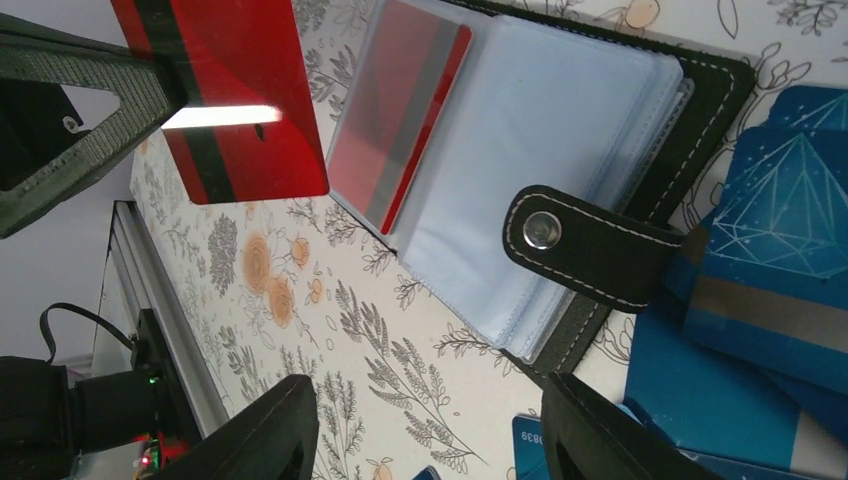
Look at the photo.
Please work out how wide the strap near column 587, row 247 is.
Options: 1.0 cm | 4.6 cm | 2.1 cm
2.1 cm
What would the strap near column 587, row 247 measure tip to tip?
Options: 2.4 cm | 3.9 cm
3.9 cm
